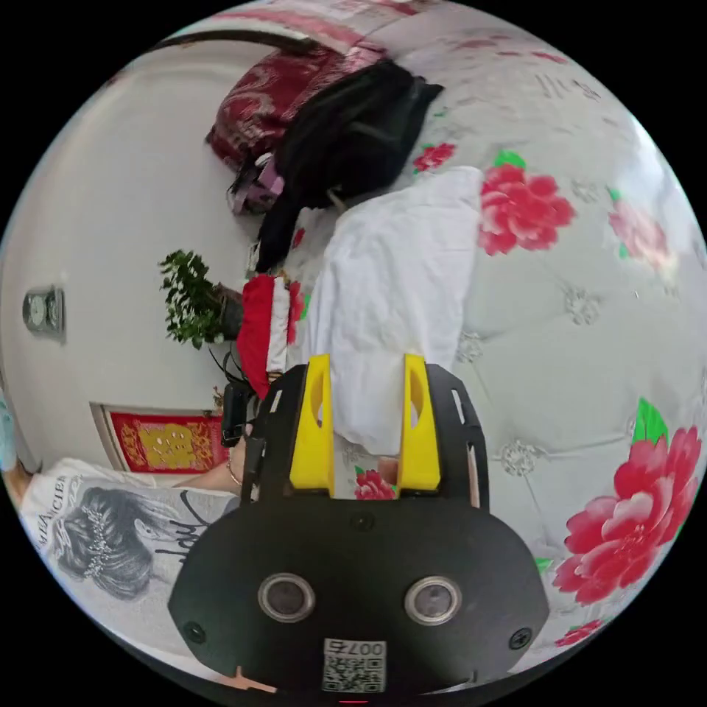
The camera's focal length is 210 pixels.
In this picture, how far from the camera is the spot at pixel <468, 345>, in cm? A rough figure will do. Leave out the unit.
20

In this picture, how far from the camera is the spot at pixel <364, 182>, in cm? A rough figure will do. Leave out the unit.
27

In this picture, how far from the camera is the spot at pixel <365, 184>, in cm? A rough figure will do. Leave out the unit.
27

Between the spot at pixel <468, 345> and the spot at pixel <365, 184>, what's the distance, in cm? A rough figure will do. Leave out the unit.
31

